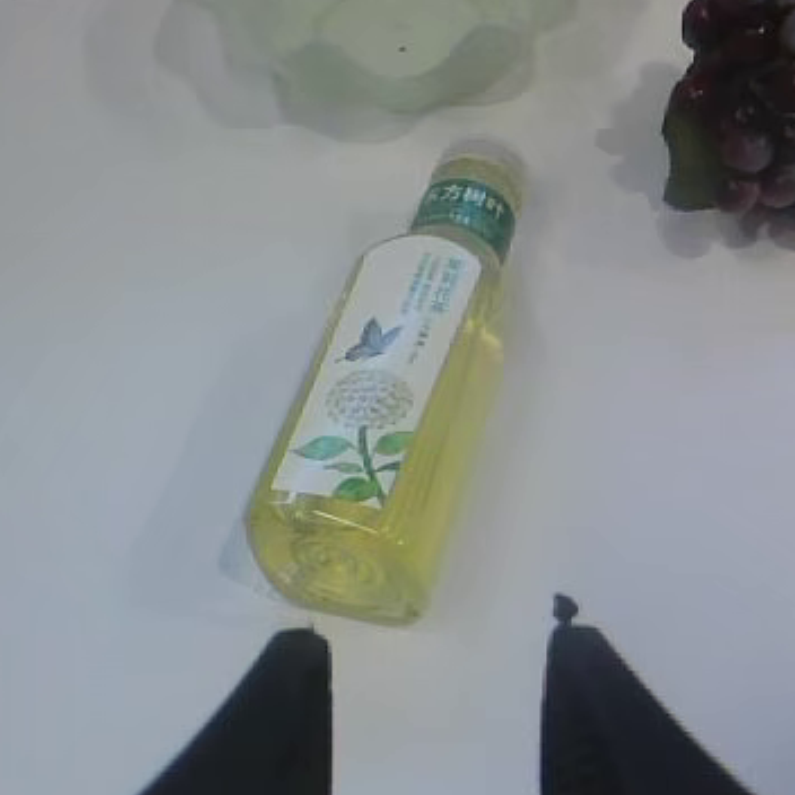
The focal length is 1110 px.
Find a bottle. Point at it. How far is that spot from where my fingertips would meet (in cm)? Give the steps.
Where the fingertips would meet: at (435, 709), depth ≈ 12.0 cm
Bottle: at (355, 498), depth ≈ 34.5 cm
Ahead = object depth − fingertip depth = 34.5 − 12.0 = 22.5 cm
Right of the fingertips ≈ -2.1 cm
Down from the fingertips ≈ -0.7 cm
Straight-line distance = √(ahead² + right² + down²) = √(22.5² + (-2.1)² + (-0.7)²) = 22.6 cm
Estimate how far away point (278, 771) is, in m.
0.09
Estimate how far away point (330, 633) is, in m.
0.38
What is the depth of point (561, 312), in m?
0.46
